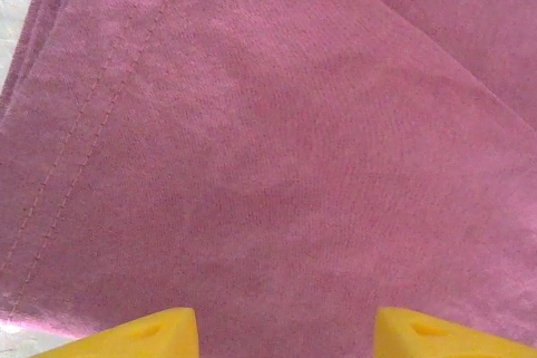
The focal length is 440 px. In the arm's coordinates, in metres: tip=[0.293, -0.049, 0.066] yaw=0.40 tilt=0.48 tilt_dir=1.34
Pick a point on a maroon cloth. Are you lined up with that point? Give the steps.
Maroon cloth: pixel (260, 127)
Where the gripper would land: (240, 265)
Offset right in the image ≈ 0.007 m
Offset up in the image ≈ 0.044 m
Image right, in the arm's axes = (cos(yaw), sin(yaw)) = (cos(0.40), sin(0.40)) = (0.921, 0.389)
Image up, in the arm's axes = (-sin(yaw), cos(yaw)) = (-0.389, 0.921)
Move = offset right × image right + offset up × image up = 0.007 × (0.921, 0.389) + 0.044 × (-0.389, 0.921) = (-0.011, 0.043) m
New position = tip + move = (0.293, -0.049) + (-0.011, 0.043) = (0.282, -0.006) m
Length of the move = √((-0.011)² + 0.043²) = 0.044 m
Lined up (within 0.02 m)? 0.044 ≥ 0.02, so no
